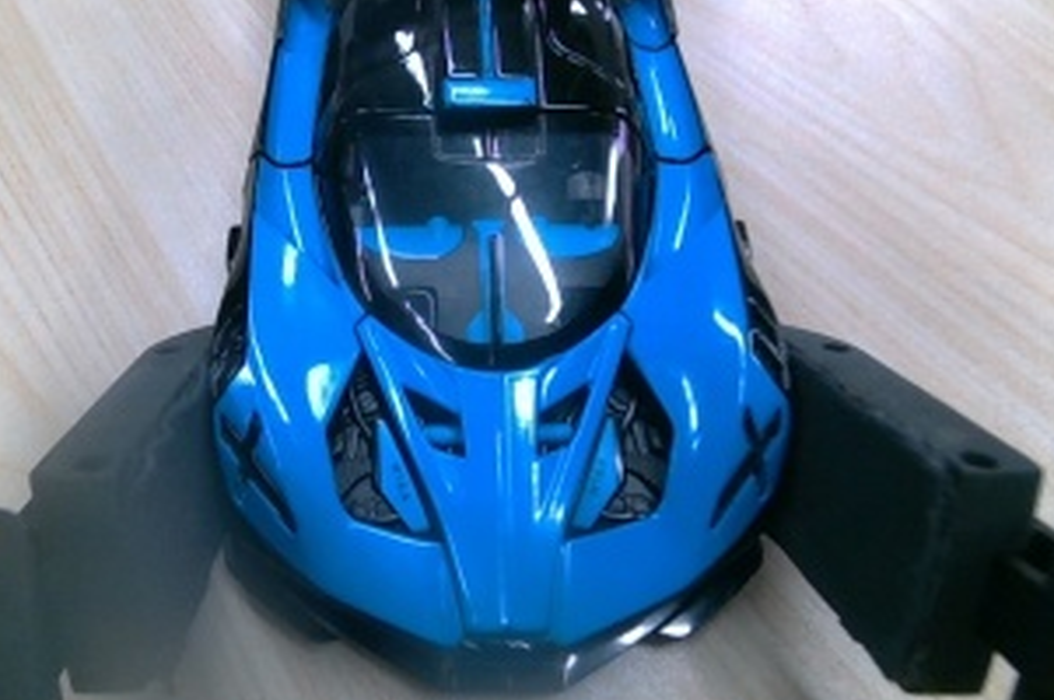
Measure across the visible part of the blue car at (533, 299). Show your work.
True span ≈ 5.8 cm
Endpoints: (225, 299), (765, 299)
Span in pixels = 765 − 225 = 540 px
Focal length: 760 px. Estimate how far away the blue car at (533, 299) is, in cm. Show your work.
Distance from the camera = focal length × true span / span in pixels = 760 × 5.8 / 540 = 8.2 cm
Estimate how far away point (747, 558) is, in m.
0.087
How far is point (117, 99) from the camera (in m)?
0.144
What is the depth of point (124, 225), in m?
0.129
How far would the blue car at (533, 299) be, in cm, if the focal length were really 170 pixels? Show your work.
Distance from the camera = focal length × true span / span in pixels = 170 × 5.8 / 540 = 1.8 cm
